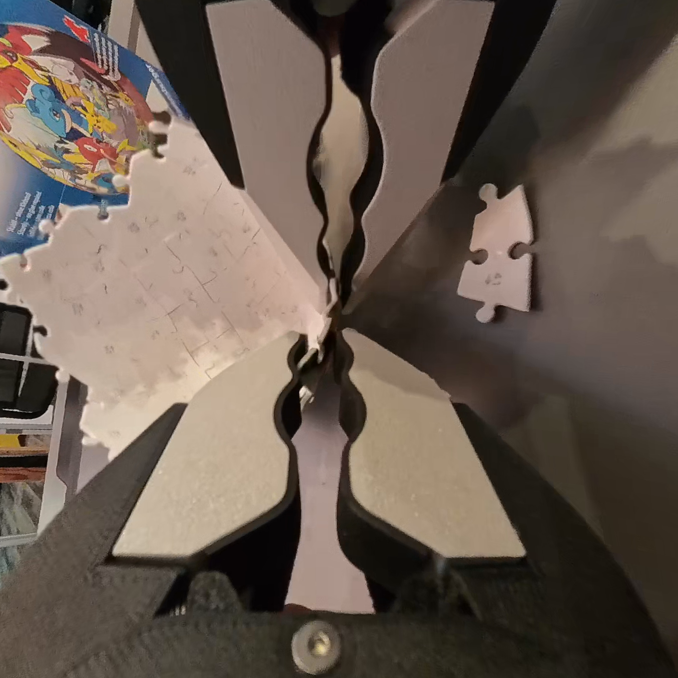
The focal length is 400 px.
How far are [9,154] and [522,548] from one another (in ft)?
1.09

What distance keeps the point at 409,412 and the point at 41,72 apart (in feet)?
1.14

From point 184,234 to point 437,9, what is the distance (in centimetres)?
12.5

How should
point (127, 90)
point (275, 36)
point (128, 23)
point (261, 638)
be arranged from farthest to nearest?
point (128, 23), point (127, 90), point (275, 36), point (261, 638)

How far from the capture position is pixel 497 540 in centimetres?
6.4

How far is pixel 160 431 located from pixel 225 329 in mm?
110

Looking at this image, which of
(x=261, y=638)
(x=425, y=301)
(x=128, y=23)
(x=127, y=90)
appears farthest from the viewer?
(x=128, y=23)

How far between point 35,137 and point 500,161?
11.36 inches

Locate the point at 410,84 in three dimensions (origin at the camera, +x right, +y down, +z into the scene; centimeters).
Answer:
(1.7, -6.2, 10.4)

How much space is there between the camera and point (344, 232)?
193 millimetres

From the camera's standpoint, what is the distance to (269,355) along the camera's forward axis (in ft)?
0.36

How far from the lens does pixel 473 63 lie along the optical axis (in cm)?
10.3

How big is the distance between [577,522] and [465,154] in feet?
0.32

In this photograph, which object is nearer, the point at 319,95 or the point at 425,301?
the point at 319,95

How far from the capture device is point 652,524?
0.323ft

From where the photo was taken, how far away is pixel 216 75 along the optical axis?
97 mm

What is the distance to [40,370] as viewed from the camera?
5.065 ft

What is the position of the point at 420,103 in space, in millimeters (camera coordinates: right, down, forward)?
(20, -59, 107)

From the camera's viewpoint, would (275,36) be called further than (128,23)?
No

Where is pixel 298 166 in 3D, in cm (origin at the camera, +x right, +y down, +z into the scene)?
(-1.2, -4.7, 11.4)

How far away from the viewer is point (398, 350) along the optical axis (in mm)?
161

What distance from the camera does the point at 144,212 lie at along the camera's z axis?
17.2cm
